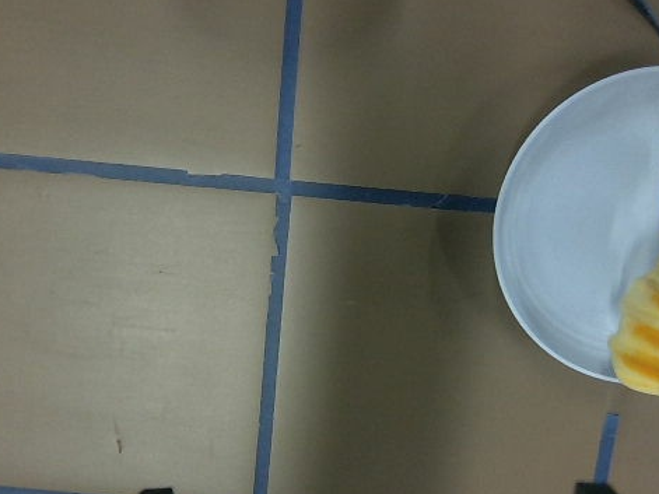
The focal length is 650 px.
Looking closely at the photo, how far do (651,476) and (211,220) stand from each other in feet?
1.18

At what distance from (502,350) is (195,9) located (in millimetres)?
302

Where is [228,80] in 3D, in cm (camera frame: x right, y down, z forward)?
(-6.4, -10.6, 41.5)

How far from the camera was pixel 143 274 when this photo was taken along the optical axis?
43.6cm

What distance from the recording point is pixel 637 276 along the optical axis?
43.6 centimetres

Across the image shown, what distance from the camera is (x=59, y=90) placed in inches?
16.37

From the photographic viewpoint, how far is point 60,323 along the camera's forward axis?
1.448 ft

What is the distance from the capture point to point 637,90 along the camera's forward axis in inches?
15.80

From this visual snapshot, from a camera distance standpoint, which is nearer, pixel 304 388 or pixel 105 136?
pixel 105 136

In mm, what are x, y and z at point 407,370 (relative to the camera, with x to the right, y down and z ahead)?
(54, 85, 448)

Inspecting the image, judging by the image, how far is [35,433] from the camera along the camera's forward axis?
0.45m

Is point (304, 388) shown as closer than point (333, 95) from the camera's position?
No

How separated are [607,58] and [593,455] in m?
0.27

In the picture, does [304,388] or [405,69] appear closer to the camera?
[405,69]

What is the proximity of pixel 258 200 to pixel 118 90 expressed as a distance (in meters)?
0.11

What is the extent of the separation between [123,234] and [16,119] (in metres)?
0.10

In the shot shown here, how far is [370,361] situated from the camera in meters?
0.45

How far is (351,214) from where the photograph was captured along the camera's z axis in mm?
430

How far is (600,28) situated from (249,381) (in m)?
0.32

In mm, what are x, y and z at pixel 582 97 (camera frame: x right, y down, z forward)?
(152, -90, 394)

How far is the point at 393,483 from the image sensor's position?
46.1cm
